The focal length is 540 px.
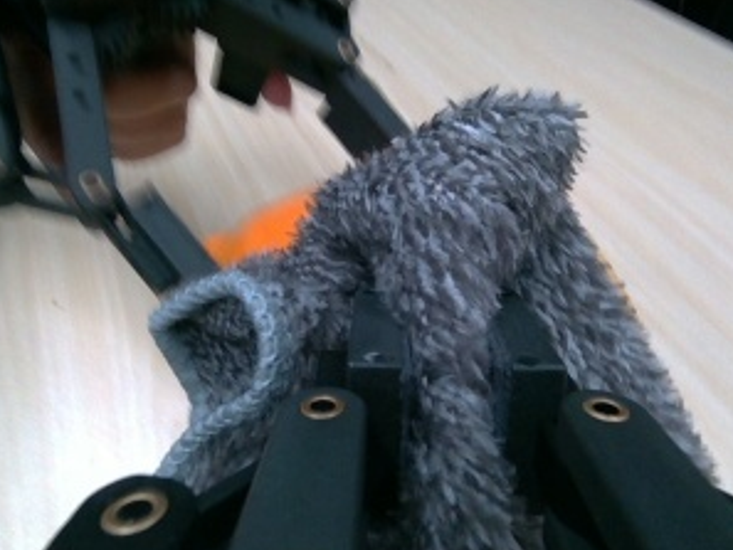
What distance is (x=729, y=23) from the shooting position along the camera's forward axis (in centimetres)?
132.7

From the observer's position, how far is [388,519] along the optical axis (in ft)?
0.25

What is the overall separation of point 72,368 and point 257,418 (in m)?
0.18

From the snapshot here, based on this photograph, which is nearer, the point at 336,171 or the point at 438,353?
the point at 438,353

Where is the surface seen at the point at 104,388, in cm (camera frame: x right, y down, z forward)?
(-10.9, 4.7, 22.5)

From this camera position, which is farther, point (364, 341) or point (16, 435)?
point (16, 435)

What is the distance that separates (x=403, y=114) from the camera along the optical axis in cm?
37.8

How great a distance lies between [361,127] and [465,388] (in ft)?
0.39

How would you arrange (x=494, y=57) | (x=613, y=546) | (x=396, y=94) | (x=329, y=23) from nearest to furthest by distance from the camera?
(x=613, y=546) < (x=329, y=23) < (x=396, y=94) < (x=494, y=57)

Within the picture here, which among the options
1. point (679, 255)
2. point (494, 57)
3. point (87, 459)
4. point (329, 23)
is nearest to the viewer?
point (329, 23)

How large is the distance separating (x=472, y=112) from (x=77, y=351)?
21.5 centimetres

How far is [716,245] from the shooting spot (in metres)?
0.30

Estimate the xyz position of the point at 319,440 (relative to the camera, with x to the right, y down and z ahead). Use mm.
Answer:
(-5, 19, 62)

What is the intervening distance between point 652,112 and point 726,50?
158mm

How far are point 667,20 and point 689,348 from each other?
412 millimetres

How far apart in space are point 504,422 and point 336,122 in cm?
13.2

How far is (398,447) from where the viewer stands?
74mm

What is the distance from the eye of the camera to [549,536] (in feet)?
0.23

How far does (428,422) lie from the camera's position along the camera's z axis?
0.07m

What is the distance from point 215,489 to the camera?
6.8 cm

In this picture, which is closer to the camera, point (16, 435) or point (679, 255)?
point (16, 435)

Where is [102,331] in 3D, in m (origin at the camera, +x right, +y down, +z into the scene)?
(-0.119, 0.026, 0.244)

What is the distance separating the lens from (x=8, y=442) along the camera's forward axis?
20.7 centimetres
